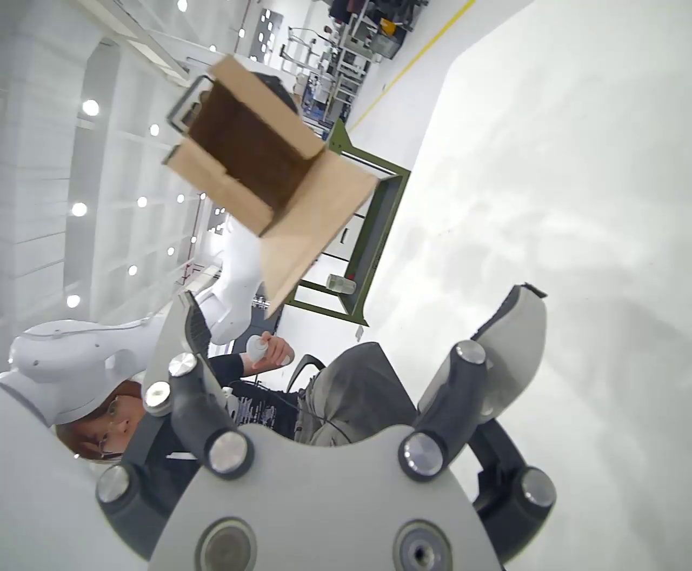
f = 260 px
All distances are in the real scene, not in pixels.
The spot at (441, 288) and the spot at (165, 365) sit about 37.1 centimetres from each other.
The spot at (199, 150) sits 15.3 centimetres from the camera.
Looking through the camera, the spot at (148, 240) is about 517.6 centimetres away.
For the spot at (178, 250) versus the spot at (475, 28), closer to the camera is the spot at (475, 28).
